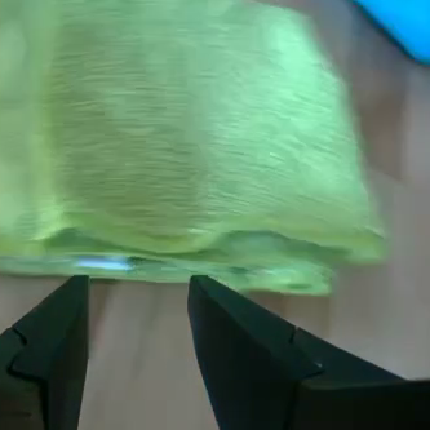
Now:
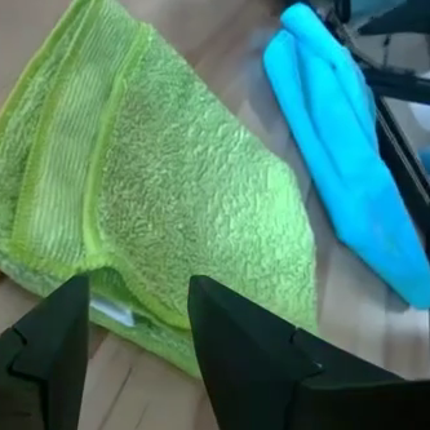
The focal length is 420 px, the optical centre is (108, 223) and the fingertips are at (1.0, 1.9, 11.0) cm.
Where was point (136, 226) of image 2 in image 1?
[105, 168]
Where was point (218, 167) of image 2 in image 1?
[200, 56]
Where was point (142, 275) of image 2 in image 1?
[121, 217]
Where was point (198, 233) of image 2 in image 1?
[190, 141]
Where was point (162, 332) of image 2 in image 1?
[171, 263]
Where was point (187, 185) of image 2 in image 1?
[163, 95]
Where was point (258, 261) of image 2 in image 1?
[278, 142]
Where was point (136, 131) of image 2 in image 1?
[82, 66]
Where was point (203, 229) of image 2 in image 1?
[196, 134]
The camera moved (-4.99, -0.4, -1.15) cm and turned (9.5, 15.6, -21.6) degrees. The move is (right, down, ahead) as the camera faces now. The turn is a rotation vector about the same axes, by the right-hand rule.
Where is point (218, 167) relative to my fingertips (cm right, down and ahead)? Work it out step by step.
In image 1: (200, 56)
Lens distortion: small
With the camera's turn undone = (200, 56) rotated by (-9.5, -15.6, 21.6) degrees = (123, 157)
Shift in x = 123 - 218 = -95 px
Pixels from centre = 123 - 108 = 15 px
Depth = (focal length × move right - pixels from centre × move ahead) / shift = (420 × (-4.99) - 15 × (-1.15)) / (-95) = (-2095.8 - (-17.25)) / (-95) = -2078.55 / (-95) = 21.9 cm
Right of the camera = (x - centre x) × depth / focal length = (218 - 108) × 21.9 / 420 = 5.7 cm
Down from the camera = (y - centre y) × depth / focal length = (167 - 223) × 21.9 / 420 = -2.9 cm
Offset = (right, down, depth) - fingertips = (5.7, -2.9, 21.9) - (1.0, 1.9, 11.0) = (4.7, -4.8, 10.9) cm
Between the fingers? no
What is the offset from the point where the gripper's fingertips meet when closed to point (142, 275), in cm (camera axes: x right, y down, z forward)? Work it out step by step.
In image 1: (121, 217)
Lens distortion: small
With the camera's turn undone = (121, 217) rotated by (-9.5, -15.6, 21.6) degrees = (-5, 270)
Shift in x = -5 - 142 = -147 px
Pixels from centre = -5 - 108 = -113 px
Depth = (focal length × move right - pixels from centre × move ahead) / shift = (420 × (-4.99) - (-113) × (-1.15)) / (-147) = (-2095.8 - 129.95) / (-147) = -2225.75 / (-147) = 15.1 cm
Right of the camera = (x - centre x) × depth / focal length = (142 - 108) × 15.1 / 420 = 1.2 cm
Down from the camera = (y - centre y) × depth / focal length = (275 - 223) × 15.1 / 420 = 1.9 cm
Offset = (right, down, depth) - fingertips = (1.2, 1.9, 15.1) - (1.0, 1.9, 11.0) = (0.2, 0.0, 4.1) cm
Between the fingers? no
